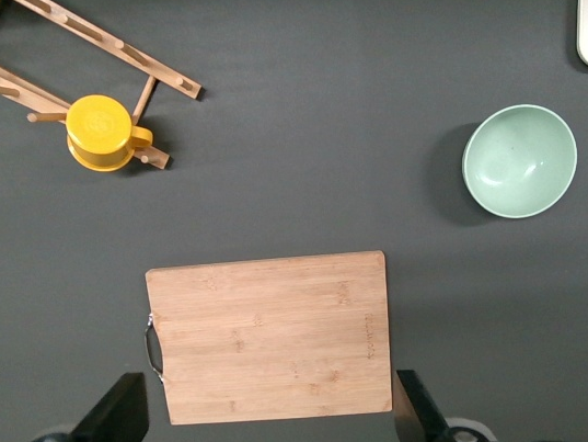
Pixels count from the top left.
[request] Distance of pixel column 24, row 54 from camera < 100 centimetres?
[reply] Yes
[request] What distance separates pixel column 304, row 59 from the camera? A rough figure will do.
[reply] Roughly 55 centimetres
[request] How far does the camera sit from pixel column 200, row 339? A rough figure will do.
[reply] Roughly 60 centimetres
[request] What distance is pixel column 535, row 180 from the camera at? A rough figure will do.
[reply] Roughly 54 centimetres
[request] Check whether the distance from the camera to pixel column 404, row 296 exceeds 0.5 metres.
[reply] Yes
